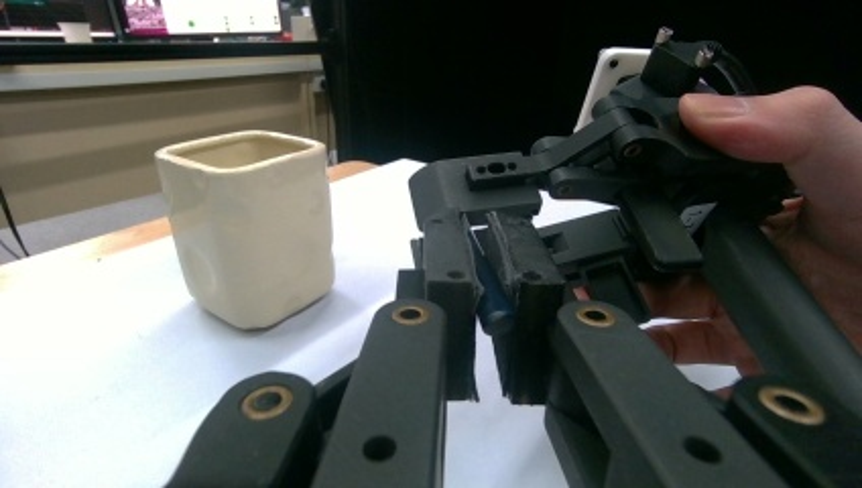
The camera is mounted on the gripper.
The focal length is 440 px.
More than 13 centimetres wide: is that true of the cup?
No.
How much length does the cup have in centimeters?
13.6
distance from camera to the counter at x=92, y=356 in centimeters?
25.9
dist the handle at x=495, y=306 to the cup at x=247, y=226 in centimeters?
19.8
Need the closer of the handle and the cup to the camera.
handle
